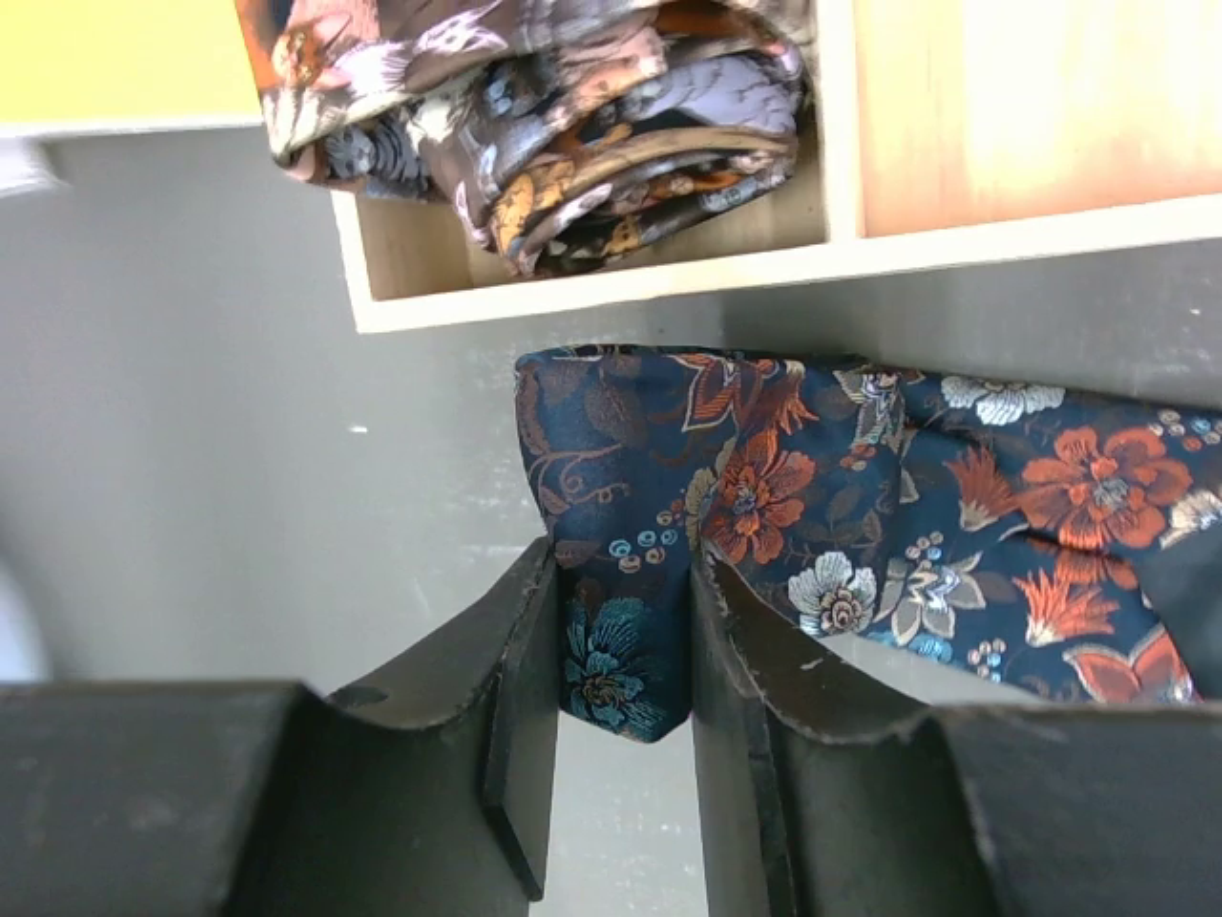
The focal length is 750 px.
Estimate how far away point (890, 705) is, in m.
0.069
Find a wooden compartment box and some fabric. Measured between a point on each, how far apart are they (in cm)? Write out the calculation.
Wooden compartment box: pixel (990, 132), depth ≈ 16.4 cm
Fabric: pixel (583, 128), depth ≈ 13.4 cm
Difference in the image plane ≈ 9.0 cm
Depth difference = 16.4 - 13.4 = 3.0 cm
Straight-line distance = sqrt(difference in the image plane^2 + depth difference^2) = sqrt(9.0^2 + 3.0^2) = 9.5 cm
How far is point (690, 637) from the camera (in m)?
0.125
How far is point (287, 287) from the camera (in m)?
0.245
